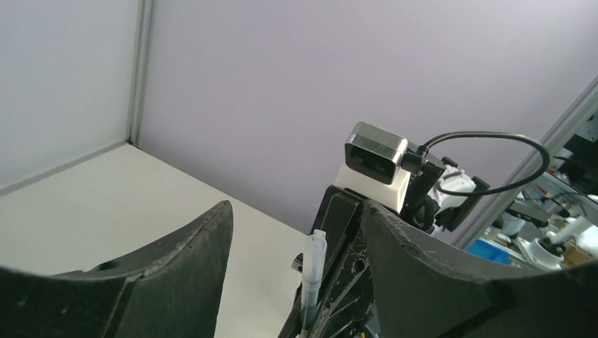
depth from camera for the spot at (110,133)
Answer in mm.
897 millimetres

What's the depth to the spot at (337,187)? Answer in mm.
255 millimetres

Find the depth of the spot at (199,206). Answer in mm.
823 millimetres

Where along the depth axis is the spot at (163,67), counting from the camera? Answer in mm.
867 millimetres

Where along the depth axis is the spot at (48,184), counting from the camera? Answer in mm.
701 millimetres

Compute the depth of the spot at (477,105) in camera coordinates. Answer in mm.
681 millimetres

